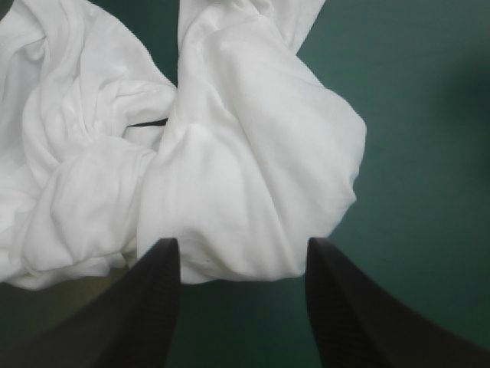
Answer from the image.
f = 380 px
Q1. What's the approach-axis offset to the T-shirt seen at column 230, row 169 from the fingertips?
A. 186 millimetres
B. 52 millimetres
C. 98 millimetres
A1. C. 98 millimetres

